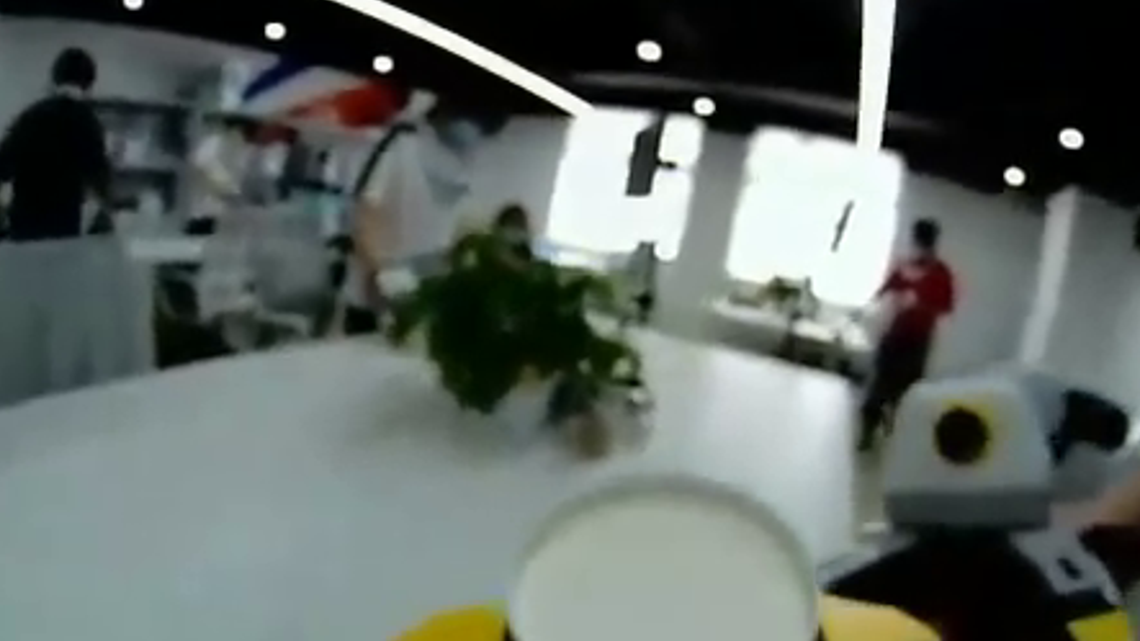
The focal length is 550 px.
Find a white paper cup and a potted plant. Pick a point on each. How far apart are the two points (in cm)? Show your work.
White paper cup: at (662, 601), depth ≈ 9.1 cm
Potted plant: at (508, 320), depth ≈ 74.2 cm
Gap across the image ≈ 23.0 cm
Depth gap = 74.2 − 9.1 = 65.1 cm
Distance = √(gap across the image² + depth gap²) = √(23.0² + 65.1²) = 69.0 cm
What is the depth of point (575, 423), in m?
0.879
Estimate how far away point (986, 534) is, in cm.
19.7
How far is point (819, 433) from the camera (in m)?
1.233
